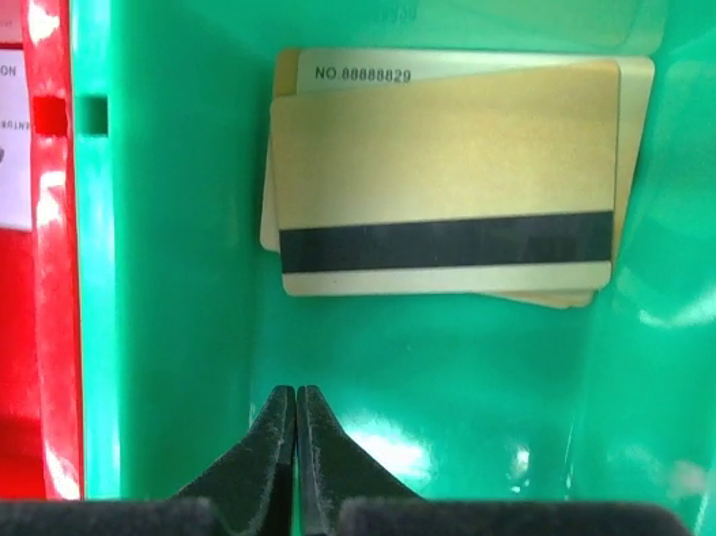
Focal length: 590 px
**Teleop here, how wide is the gold credit card near <445, 176> so I can set the jaws?**
0.054 m

**Along the viewing direction, how far away is the green bin near <614, 400>?**
0.146 m

**What's the 3D distance the green bin near <614, 400> to the gold credit card near <445, 176>?**
0.071 m

